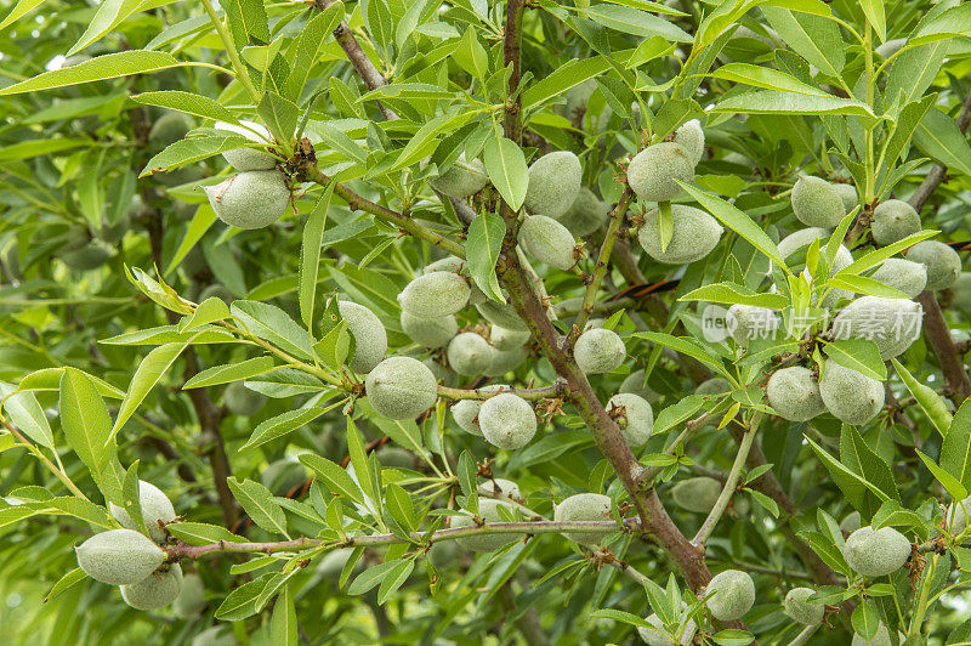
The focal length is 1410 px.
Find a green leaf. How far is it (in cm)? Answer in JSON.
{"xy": [793, 105], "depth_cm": 57.2}
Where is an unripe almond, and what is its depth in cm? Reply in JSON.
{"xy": [880, 323], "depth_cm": 60.2}
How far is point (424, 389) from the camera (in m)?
0.644
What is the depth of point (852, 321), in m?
0.607
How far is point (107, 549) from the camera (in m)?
0.630
